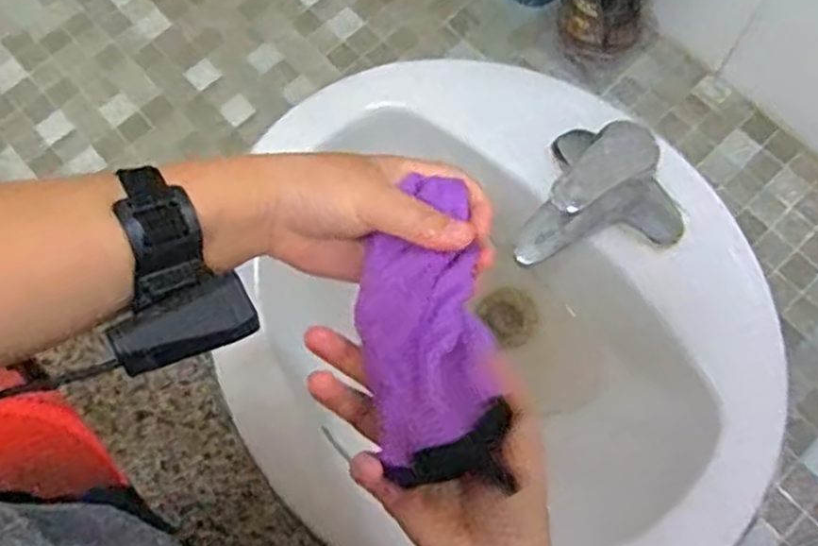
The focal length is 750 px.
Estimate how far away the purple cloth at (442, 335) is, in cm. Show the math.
Edges: (406, 177), (462, 478)
Physical size ≈ 15.9 cm
Size in the image = √((462 − 406)² + (478 − 177)²) = 306 px
Distance = focal length × physical size / size in the image = 750 × 15.9 / 306 = 39.0 cm
